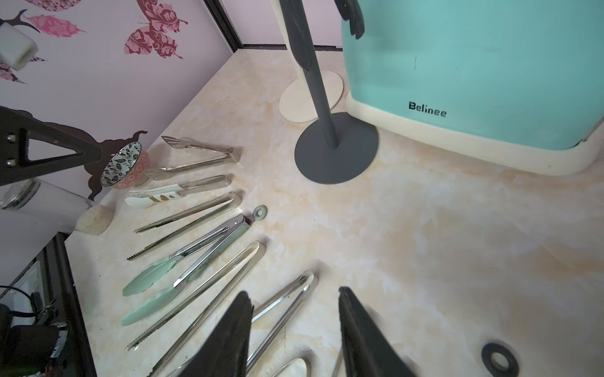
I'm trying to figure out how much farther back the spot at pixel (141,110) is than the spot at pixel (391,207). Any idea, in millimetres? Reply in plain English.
The depth gap between the spot at pixel (391,207) and the farther spot at pixel (141,110) is 336 millimetres.
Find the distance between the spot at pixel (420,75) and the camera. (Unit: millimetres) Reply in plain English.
The camera sees the spot at pixel (420,75) at a depth of 231 millimetres.
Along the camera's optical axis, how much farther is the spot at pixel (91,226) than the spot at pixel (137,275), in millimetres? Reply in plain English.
Compared with the spot at pixel (137,275), the spot at pixel (91,226) is farther from the lens by 128 millimetres.
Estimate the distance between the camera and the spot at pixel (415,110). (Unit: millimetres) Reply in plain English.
Along the camera's viewing axis, the spot at pixel (415,110) is 267 millimetres out.
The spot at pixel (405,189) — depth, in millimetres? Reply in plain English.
The range from the camera to the spot at pixel (405,189) is 279 millimetres.
